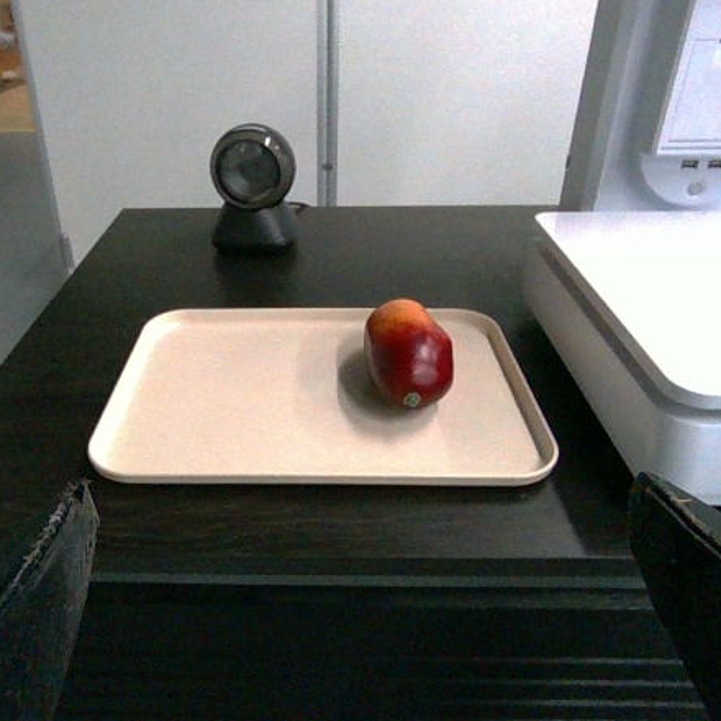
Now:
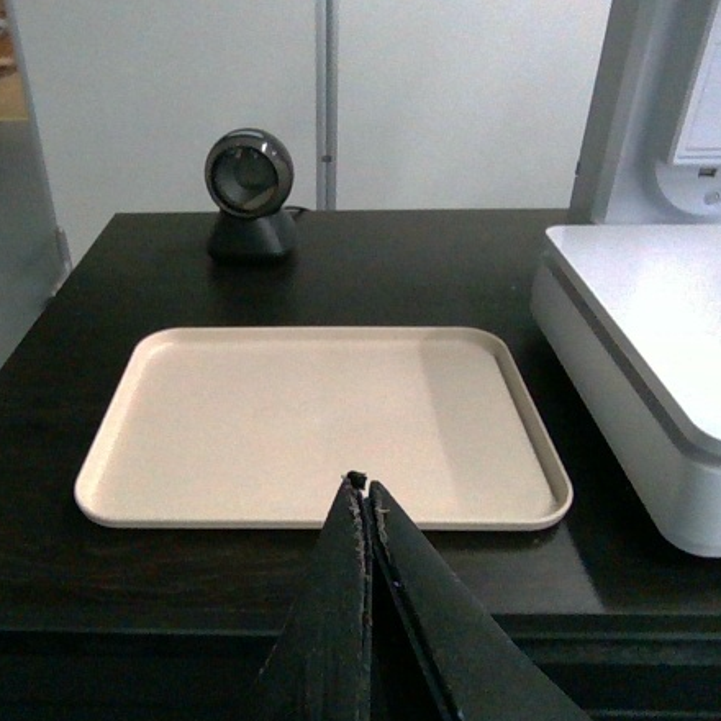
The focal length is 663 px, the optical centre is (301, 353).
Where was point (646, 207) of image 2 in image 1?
[633, 197]
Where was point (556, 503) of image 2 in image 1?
[542, 461]
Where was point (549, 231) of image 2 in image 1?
[539, 217]
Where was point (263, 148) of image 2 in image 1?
[266, 142]
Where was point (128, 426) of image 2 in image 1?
[138, 396]
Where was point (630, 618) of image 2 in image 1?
[610, 561]
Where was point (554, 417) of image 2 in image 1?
[543, 388]
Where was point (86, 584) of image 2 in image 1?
[99, 532]
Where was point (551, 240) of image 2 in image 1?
[541, 225]
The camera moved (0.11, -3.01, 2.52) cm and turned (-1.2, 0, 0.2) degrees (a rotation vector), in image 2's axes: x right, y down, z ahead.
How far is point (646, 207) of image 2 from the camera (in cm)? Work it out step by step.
In image 1: (633, 197)
Lens distortion: small
Corrected for the turn = (633, 197) rotated by (1.2, 0, -0.2) degrees = (634, 181)
Shift in y = 181 - 207 = -26 px
Pixels from centre = 181 - 353 = -172 px
Depth = (focal length * move down - pixels from centre * move ahead) / shift = (663 * (-3.01) - (-172) * 2.52) / (-26) = (-1995.63 - (-433.44)) / (-26) = -1562.19 / (-26) = 60.1 cm
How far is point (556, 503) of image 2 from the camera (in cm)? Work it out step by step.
In image 1: (542, 461)
Lens distortion: small
Corrected for the turn = (542, 461) rotated by (1.2, 0, -0.2) degrees = (542, 446)
Shift in y = 446 - 503 = -57 px
Pixels from centre = 446 - 353 = 93 px
Depth = (focal length * move down - pixels from centre * move ahead) / shift = (663 * (-3.01) - 93 * 2.52) / (-57) = (-1995.63 - 234.36) / (-57) = -2229.99 / (-57) = 39.1 cm
